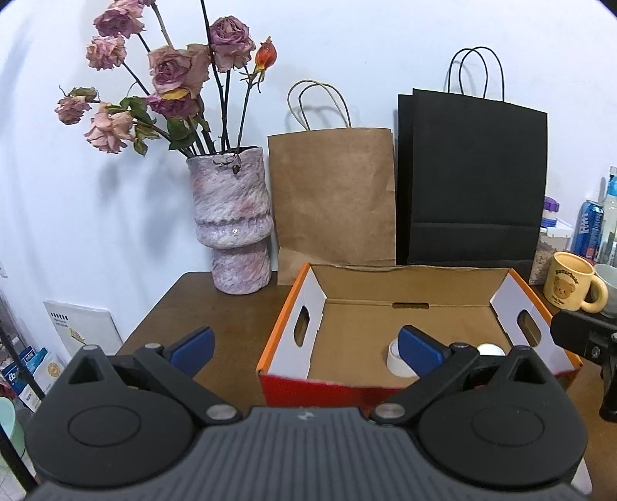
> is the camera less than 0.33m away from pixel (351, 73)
Nope.
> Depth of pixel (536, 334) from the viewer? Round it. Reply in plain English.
From the lens, pixel (536, 334) is about 0.27m away.
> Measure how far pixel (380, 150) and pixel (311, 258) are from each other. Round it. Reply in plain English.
Pixel (380, 150) and pixel (311, 258) sit about 0.22m from each other.
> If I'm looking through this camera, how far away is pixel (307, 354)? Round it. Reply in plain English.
Pixel (307, 354) appears at a camera distance of 0.33m.
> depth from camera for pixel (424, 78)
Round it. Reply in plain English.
The range from the camera to pixel (424, 78) is 0.41m.
